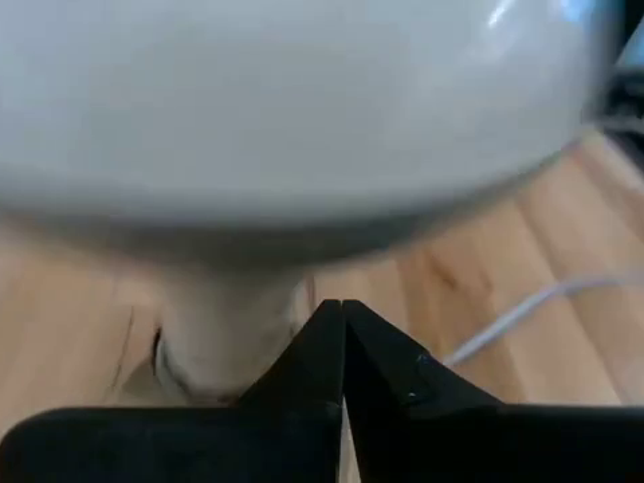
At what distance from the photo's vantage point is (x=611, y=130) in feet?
1.459

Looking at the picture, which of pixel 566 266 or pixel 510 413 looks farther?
pixel 566 266

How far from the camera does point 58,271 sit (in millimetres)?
223

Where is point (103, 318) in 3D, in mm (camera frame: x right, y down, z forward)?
(-107, 38, 208)

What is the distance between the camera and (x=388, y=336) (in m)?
0.083

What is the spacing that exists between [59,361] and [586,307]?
0.933 feet

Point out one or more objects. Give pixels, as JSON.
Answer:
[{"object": "lightbulb", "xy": [236, 121]}]

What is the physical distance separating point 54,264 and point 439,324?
0.686 ft

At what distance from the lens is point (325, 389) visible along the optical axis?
6.2cm

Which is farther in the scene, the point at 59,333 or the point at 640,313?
the point at 640,313

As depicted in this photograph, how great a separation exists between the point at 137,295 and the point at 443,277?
173 millimetres

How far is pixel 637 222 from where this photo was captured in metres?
0.333

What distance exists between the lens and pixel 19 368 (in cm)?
18.3

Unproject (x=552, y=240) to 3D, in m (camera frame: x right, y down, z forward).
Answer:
(0.158, 0.000, 0.303)

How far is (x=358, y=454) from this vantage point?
8.5 centimetres

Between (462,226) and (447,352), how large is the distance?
0.347 feet

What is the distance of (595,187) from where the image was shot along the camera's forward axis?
1.190ft

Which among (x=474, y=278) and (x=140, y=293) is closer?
(x=140, y=293)
